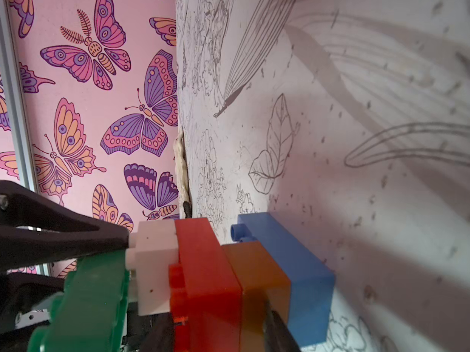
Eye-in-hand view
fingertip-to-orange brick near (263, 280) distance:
23 millimeters
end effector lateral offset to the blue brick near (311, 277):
Right 35 millimeters
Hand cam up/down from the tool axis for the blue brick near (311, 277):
Up
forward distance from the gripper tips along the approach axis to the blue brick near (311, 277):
10 millimeters
